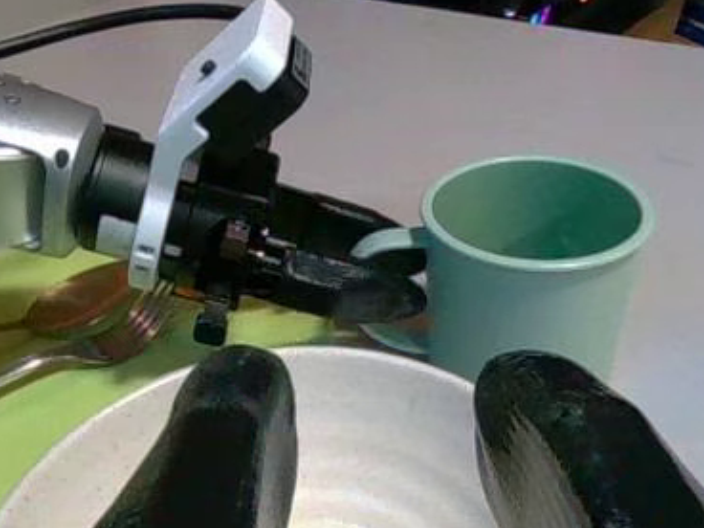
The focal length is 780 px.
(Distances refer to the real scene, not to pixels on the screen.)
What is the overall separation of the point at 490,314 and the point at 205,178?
0.108m

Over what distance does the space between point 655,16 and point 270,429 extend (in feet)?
3.190

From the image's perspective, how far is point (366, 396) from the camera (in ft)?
0.767

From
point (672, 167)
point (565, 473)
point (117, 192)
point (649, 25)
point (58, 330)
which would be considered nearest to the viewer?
point (565, 473)

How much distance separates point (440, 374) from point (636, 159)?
286 mm

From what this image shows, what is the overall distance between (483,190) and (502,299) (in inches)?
2.41

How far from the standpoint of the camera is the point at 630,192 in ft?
0.971

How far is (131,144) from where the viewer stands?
27.7 centimetres

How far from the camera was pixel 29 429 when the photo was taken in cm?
29.4

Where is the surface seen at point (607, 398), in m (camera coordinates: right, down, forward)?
(0.027, 0.014, 0.081)

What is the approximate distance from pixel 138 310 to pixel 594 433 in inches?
11.38

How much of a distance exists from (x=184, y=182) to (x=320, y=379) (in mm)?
83

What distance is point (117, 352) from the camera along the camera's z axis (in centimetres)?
32.7

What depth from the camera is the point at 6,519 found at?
7.90 inches

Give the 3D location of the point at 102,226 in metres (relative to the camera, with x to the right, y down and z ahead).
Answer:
(-0.088, -0.013, 0.273)

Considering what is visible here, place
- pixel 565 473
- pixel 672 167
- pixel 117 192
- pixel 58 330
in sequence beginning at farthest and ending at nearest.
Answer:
pixel 672 167, pixel 58 330, pixel 117 192, pixel 565 473

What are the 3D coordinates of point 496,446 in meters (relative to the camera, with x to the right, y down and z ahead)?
(0.017, 0.022, 0.093)

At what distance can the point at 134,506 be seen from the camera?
0.066 m

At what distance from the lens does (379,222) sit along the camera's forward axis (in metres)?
0.308

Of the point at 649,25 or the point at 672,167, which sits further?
the point at 649,25

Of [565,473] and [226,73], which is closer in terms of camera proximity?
[565,473]

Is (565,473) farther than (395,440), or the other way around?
(395,440)

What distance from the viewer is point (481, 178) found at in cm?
30.6
